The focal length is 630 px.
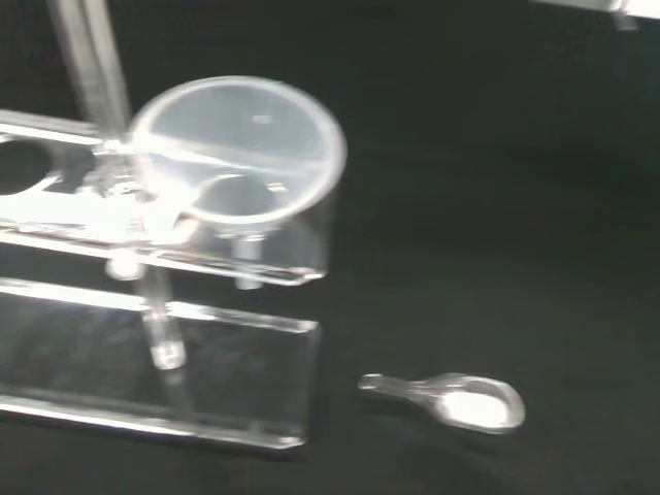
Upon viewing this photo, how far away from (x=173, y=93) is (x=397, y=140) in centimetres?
35.4

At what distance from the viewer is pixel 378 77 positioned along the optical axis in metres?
0.684

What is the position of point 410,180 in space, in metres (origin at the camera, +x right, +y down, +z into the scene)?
(0.073, -0.063, 0.586)

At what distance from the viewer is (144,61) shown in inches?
26.15

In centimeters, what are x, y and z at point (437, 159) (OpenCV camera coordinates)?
(10.1, -8.7, 60.9)

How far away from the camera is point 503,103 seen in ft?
2.212

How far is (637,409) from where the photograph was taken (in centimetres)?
45.6

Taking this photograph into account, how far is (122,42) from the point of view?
2.232ft

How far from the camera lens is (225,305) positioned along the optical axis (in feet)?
1.574

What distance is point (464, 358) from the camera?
46.9 centimetres

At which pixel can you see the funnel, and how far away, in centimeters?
(236,154), 31.6 centimeters

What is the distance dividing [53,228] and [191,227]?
6.2cm

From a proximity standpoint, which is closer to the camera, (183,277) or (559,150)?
(183,277)

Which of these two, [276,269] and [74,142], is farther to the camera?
[74,142]

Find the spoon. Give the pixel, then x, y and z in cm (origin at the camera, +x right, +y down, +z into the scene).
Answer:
[454, 398], at (8.4, 10.5, 44.0)

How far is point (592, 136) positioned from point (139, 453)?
20.58 inches

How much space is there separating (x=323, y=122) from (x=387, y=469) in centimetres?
23.9

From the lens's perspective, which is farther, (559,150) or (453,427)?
(559,150)

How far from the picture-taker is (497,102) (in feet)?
2.213
